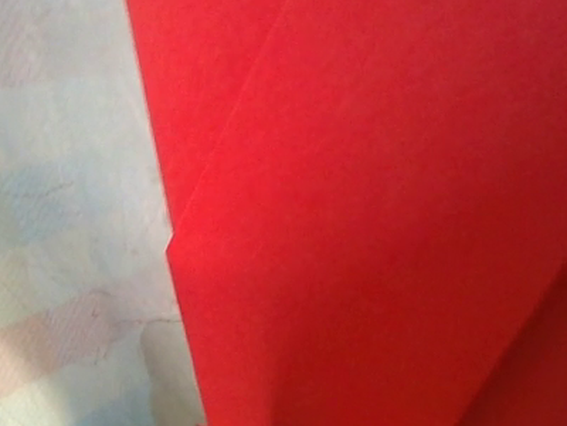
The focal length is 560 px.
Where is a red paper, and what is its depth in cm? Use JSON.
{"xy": [454, 95], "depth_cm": 5.2}
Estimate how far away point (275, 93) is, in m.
0.066
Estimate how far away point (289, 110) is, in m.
0.066
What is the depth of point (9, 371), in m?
0.222
